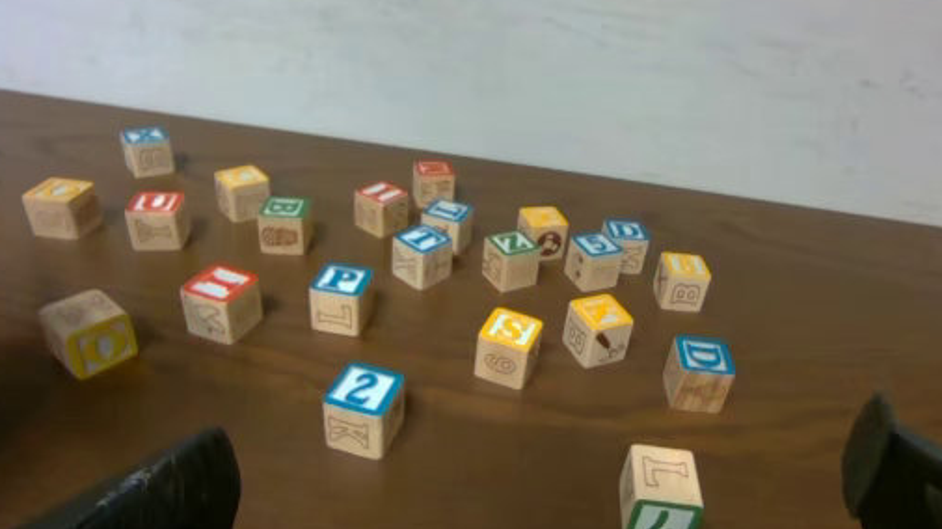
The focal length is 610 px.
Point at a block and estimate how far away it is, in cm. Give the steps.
Position in the image: (84, 319)
Endpoints: (74, 294), (104, 369)
Size in the image = sqrt((104 - 74)**2 + (369 - 294)**2) = 81 px
Real size ~ 4.2 cm
Distance from the camera = focal length * real size / size in the image = 610 * 4.2 / 81 = 31.6 cm
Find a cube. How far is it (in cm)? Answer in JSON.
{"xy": [659, 475], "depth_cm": 26.7}
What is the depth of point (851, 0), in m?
0.531
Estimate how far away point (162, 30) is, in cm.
57.0
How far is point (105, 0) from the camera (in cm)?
55.9
